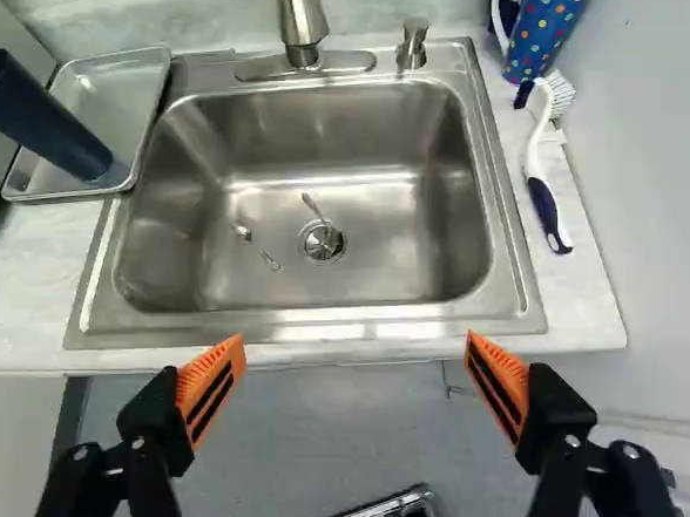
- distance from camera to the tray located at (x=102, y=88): 568 millimeters
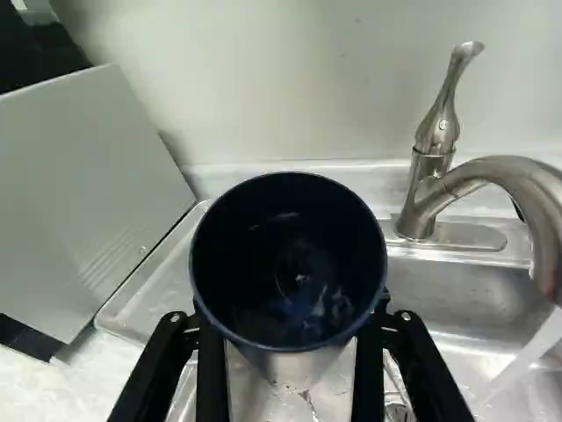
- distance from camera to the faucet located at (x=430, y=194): 262 millimeters
